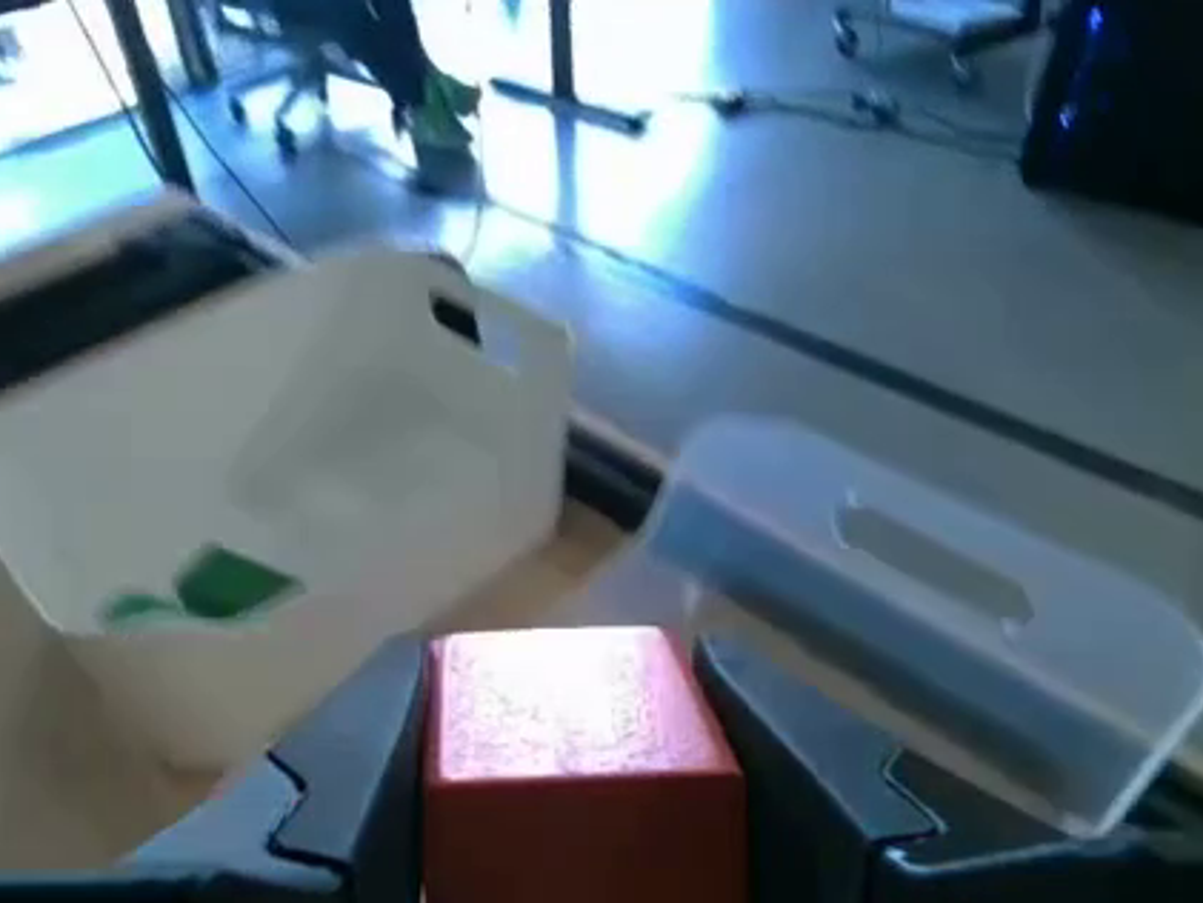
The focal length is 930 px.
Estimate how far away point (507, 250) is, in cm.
238.3
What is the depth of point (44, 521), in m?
0.358
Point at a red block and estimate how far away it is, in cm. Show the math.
Pixel: (581, 767)
Edge pixels: (427, 828), (744, 828)
Size in the image = 744 - 427 = 317 px
Real size ≈ 2.8 cm
Depth = focal length * real size / size in the image = 930 * 2.8 / 317 = 8.2 cm
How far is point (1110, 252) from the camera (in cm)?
206.3
